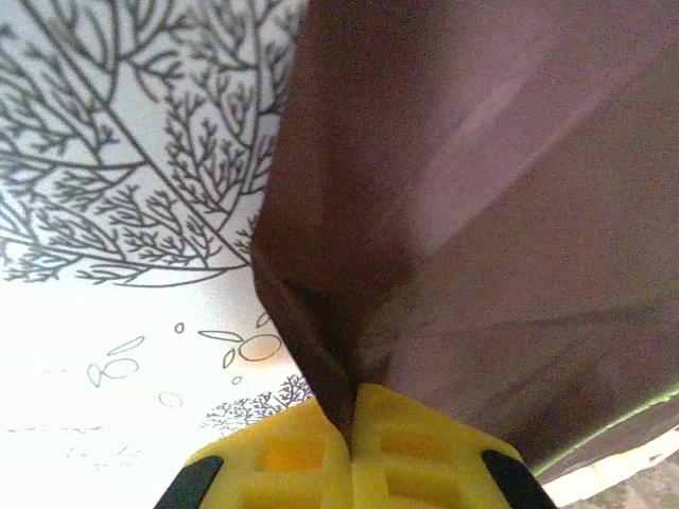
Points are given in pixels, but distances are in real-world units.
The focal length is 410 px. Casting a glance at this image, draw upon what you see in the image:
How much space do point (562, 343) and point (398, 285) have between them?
0.082m

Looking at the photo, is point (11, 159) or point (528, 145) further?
point (528, 145)

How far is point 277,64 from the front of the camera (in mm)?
48

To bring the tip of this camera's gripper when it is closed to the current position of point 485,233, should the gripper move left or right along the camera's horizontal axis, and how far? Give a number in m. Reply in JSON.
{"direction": "right", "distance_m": 0.028}

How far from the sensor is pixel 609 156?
8.3 centimetres

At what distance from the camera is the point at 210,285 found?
0.069 m

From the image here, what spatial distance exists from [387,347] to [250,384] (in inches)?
1.31

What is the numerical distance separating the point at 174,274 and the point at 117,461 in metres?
0.063

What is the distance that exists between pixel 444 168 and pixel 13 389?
0.082 m

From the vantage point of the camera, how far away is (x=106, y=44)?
0.134 feet

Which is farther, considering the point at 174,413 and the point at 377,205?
the point at 174,413

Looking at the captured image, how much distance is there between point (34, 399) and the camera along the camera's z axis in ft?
0.238

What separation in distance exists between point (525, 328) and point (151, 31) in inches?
4.55

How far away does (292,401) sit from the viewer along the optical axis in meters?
0.108

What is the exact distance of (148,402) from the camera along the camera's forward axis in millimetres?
85

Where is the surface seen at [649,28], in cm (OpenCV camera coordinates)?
(4.8, -3.6, 6.4)

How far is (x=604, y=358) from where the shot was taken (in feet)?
0.513

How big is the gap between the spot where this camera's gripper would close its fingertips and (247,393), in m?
0.025

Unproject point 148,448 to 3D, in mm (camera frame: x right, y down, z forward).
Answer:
(-47, 46, 98)

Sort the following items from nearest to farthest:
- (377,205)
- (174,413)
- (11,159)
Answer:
(11,159) → (377,205) → (174,413)

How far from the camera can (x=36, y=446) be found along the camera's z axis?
8.2cm

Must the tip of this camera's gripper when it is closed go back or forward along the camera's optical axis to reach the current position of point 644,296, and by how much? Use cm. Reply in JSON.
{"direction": "forward", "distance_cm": 3.7}

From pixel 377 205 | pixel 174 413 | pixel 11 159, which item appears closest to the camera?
pixel 11 159

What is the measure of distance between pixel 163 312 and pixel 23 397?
3.0 centimetres

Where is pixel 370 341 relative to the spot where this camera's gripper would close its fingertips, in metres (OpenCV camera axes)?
(0.005, -0.014, 0.002)

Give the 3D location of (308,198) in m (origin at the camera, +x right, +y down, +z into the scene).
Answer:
(-0.005, -0.009, 0.064)
